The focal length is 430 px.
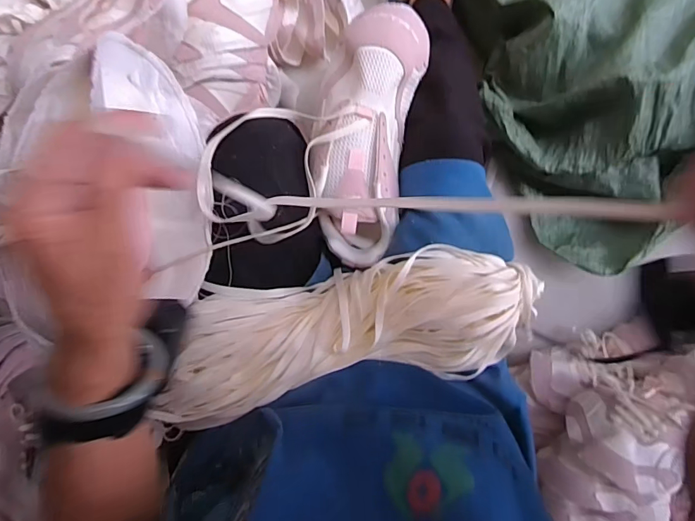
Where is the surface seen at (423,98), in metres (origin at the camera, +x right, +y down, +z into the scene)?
(0.090, -0.192, 0.514)

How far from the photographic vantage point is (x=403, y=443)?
33.2 centimetres

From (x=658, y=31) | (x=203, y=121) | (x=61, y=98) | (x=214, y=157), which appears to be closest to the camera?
(x=61, y=98)

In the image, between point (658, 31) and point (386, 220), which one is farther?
point (658, 31)

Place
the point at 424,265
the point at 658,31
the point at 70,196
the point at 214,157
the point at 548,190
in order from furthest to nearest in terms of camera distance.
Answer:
the point at 548,190 > the point at 658,31 > the point at 424,265 > the point at 214,157 > the point at 70,196

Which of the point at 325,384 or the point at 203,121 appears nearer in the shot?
the point at 325,384

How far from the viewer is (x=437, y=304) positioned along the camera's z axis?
1.406ft

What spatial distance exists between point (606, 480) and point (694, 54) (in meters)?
0.60

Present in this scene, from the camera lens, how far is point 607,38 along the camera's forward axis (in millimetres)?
655

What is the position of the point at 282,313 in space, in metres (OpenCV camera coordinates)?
(-0.063, 0.052, 0.424)

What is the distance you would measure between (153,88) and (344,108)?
169 mm

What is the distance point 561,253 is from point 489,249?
0.41 meters

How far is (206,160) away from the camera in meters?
0.38

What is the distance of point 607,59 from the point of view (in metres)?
0.64

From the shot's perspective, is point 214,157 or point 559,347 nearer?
point 214,157

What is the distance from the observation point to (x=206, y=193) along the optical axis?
394 mm

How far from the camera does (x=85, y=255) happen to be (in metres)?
0.20

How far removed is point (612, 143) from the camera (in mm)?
680

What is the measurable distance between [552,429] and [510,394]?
0.38m

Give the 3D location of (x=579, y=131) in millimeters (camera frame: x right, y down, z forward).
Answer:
(380, -212, 710)

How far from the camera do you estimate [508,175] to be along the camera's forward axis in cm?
81.9

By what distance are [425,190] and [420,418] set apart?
0.738 ft

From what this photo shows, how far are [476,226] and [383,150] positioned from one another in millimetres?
122
